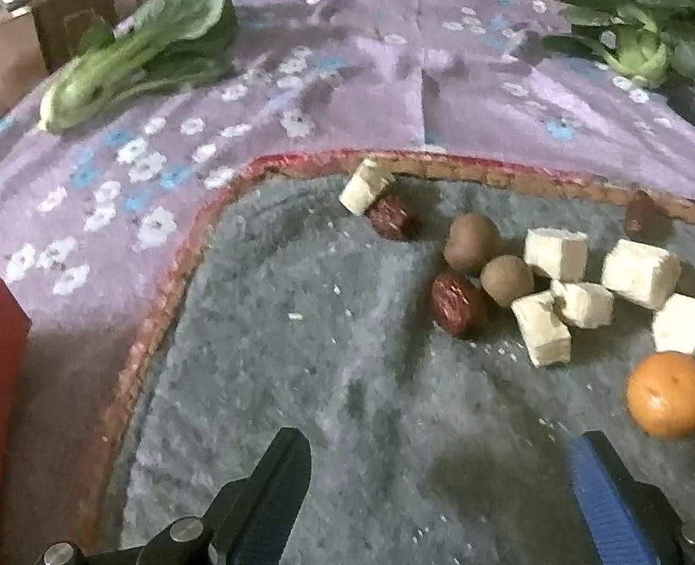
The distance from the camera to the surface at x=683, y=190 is 24.2cm.
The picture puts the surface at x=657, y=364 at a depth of 14.1cm.
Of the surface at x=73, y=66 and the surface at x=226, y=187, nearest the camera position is the surface at x=226, y=187.
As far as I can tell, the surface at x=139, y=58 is 33.6cm from the camera.
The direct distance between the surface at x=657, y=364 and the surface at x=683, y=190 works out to 17.0cm.
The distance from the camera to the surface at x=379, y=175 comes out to 20.8cm.
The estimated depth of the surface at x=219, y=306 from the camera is 18.9cm.
